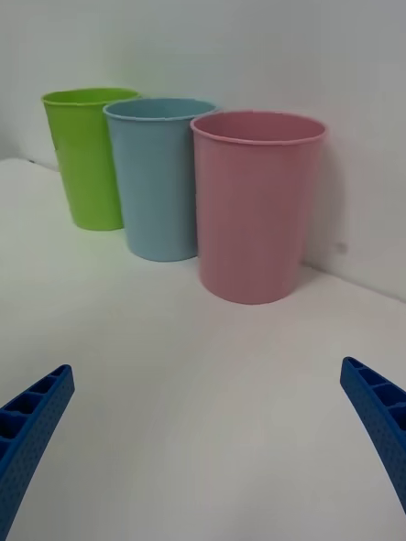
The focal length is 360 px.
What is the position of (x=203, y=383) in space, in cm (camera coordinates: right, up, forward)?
(0.1, -12.2, 39.0)

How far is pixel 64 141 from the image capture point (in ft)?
1.91

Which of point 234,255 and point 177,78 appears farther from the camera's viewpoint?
point 177,78

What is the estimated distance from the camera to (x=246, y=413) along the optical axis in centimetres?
35.9

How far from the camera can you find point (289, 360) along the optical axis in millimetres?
416

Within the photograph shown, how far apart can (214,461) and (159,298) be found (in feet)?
0.80

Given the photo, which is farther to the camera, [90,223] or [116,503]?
[90,223]

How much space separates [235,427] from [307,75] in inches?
16.84

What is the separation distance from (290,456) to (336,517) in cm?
5.7

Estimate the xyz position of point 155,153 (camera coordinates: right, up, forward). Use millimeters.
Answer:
(-63, 155, 474)

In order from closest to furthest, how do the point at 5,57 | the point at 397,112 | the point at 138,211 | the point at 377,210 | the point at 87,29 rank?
the point at 397,112 < the point at 377,210 < the point at 138,211 < the point at 87,29 < the point at 5,57

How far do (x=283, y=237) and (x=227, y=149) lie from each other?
0.428 feet

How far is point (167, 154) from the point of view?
18.75 inches

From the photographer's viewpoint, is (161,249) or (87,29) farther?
(87,29)

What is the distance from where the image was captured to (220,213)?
1.429 ft

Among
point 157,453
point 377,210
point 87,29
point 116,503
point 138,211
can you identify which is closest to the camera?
point 116,503

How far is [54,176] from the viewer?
3.031ft

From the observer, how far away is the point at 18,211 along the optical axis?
747 millimetres

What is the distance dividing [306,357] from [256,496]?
170mm

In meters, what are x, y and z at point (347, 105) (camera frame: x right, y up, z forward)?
(0.180, 0.205, 0.442)

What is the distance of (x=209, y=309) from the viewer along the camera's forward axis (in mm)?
490

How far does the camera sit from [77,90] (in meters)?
0.65

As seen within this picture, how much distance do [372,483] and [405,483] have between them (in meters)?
0.26
